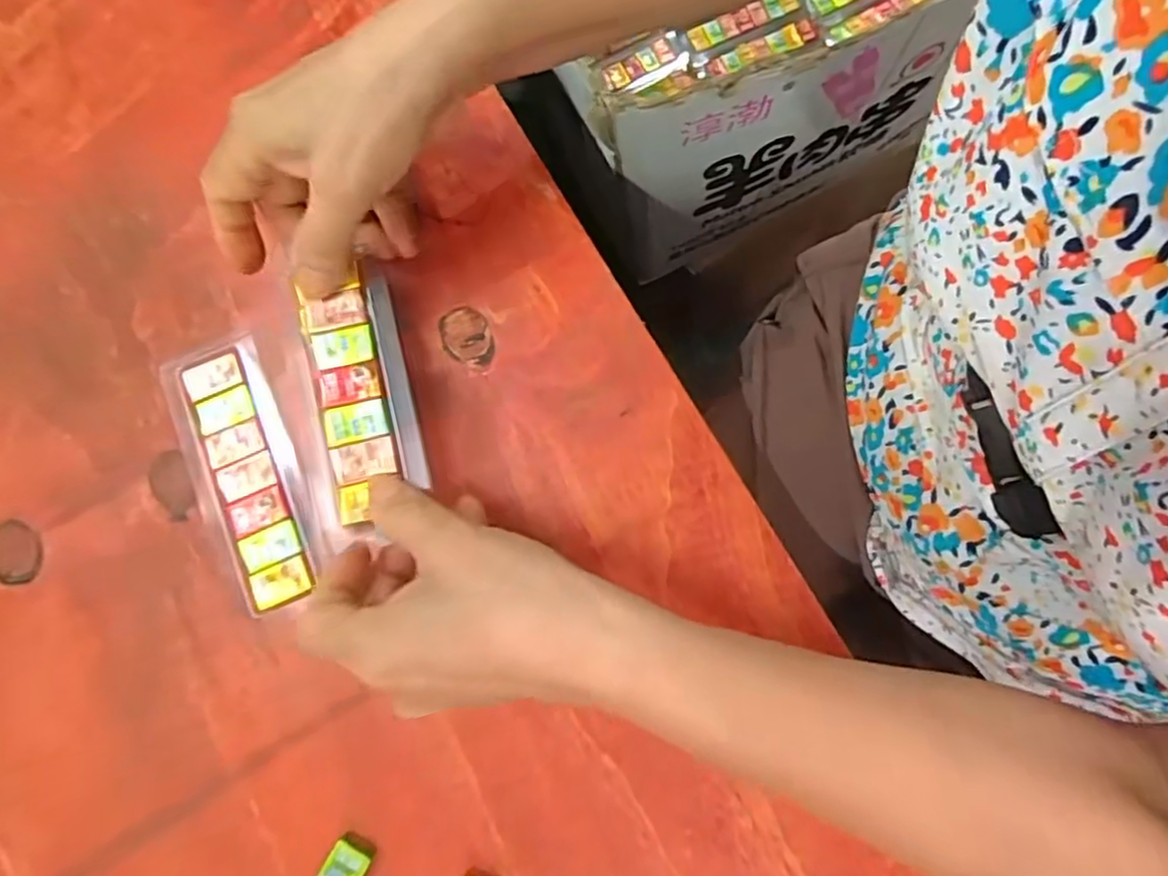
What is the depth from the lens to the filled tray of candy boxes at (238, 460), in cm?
30.7
